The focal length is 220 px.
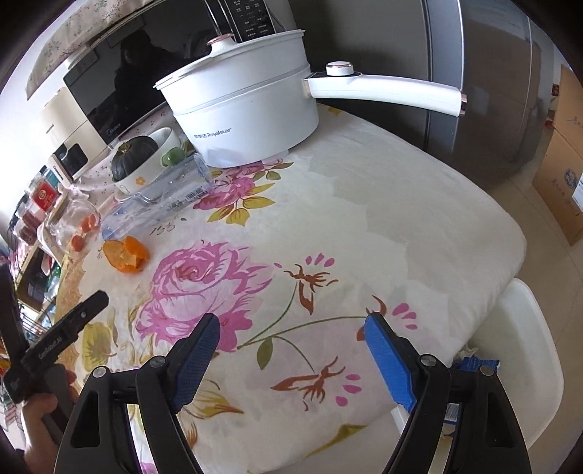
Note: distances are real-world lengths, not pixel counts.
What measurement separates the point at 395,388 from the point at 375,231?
15.6cm

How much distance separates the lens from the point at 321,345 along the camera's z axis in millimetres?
161

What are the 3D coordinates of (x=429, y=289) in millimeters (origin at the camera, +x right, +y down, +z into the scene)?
(112, 27, 160)

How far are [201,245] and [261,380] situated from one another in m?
0.166

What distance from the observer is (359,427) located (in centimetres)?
12.1

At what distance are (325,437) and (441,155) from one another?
1.539 feet

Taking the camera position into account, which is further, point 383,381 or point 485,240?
point 485,240

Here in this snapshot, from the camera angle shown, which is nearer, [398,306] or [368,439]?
[368,439]

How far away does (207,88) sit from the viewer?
18.9 centimetres

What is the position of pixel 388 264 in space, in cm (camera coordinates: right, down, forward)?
(8.2, 0.6, 18.2)

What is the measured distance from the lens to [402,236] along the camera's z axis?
0.191 m

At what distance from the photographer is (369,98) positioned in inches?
8.48

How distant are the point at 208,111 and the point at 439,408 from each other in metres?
0.318

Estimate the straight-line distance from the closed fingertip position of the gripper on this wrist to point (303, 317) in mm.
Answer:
50

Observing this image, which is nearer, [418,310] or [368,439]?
[368,439]

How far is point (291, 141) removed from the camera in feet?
0.935

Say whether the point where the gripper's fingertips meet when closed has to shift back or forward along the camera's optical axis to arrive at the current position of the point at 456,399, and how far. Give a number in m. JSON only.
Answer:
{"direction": "back", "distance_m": 0.074}

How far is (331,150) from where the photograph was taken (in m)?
0.287

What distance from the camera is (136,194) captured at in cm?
25.9

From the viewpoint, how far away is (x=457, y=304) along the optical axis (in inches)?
5.72

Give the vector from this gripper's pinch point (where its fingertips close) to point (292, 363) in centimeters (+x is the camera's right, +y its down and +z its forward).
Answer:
(-0.2, 4.5, 2.9)

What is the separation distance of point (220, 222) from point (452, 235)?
256mm

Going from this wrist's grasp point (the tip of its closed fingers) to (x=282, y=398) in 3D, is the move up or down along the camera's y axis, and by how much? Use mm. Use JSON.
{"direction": "down", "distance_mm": 70}

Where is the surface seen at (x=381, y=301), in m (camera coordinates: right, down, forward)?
(0.070, 0.036, 0.167)

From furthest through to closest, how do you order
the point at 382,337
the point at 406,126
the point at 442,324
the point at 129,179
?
1. the point at 406,126
2. the point at 129,179
3. the point at 442,324
4. the point at 382,337

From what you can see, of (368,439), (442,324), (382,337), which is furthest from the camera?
(442,324)

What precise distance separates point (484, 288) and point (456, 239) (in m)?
0.056
